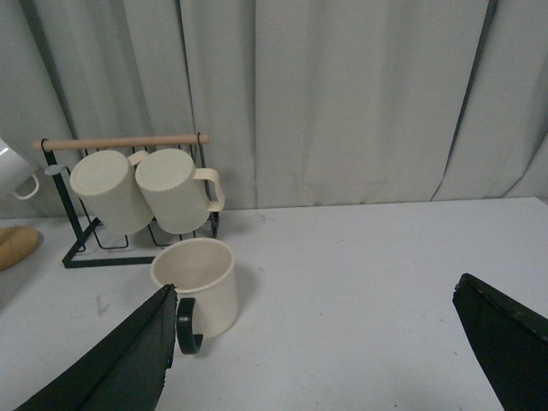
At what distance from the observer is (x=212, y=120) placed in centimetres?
53.4

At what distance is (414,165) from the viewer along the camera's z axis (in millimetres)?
601

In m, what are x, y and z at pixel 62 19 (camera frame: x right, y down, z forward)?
(-0.280, -0.251, 0.445)

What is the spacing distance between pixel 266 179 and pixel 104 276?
302mm

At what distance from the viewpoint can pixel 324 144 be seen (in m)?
0.568

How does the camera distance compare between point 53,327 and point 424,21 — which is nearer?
point 53,327

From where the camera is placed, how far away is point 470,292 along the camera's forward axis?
9.2 cm

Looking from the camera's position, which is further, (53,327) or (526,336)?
(53,327)

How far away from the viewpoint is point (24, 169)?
19.47 inches

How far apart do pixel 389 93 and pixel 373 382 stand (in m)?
0.403

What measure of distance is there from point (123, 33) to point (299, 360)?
0.480 meters

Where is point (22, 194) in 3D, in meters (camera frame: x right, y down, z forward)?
(-0.414, -0.024, 0.555)

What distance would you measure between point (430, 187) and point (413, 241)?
136 millimetres

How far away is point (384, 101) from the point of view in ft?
1.733

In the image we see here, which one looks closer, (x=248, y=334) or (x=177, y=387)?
(x=177, y=387)

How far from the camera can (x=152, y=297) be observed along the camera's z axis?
90 millimetres

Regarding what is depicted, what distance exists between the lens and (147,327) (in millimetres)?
80

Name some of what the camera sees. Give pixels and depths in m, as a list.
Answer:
- cup [200, 278]: 0.450 m
